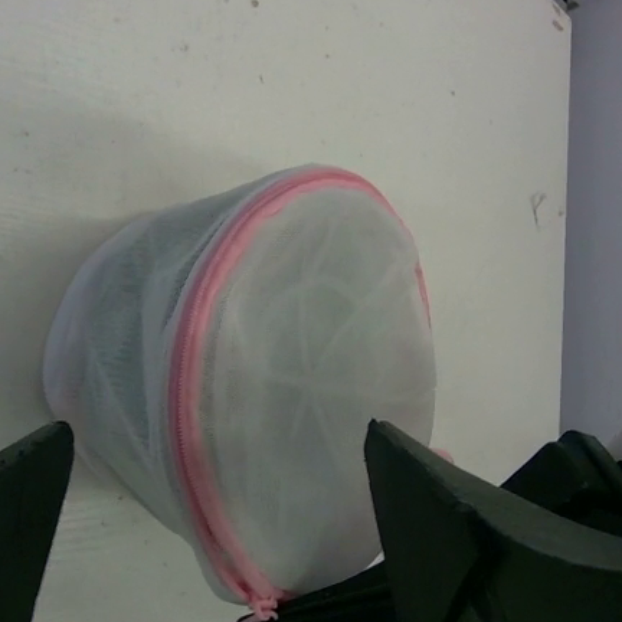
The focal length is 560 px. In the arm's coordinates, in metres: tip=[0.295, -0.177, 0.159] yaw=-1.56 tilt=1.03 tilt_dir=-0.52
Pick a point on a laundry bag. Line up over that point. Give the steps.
Laundry bag: at (229, 343)
Spot straight below the gripper: (191, 422)
Gap right in the image ≈ 0.012 m
Gap up in the image ≈ 0.023 m
Image right, in the arm's axes = (cos(yaw), sin(yaw)) = (cos(-1.56), sin(-1.56)) = (0.011, -1.000)
Image up, in the arm's axes = (-sin(yaw), cos(yaw)) = (1.000, 0.011)
Move = gap right × image right + gap up × image up = 0.012 × (0.011, -1.000) + 0.023 × (1.000, 0.011) = (0.023, -0.012) m
Target = tip + move = (0.295, -0.177) + (0.023, -0.012) = (0.318, -0.189) m
Length of the move = √(0.023² + (-0.012)²) = 0.026 m
Lined up already (within 0.02 m)? 0.026 ≥ 0.02, so no
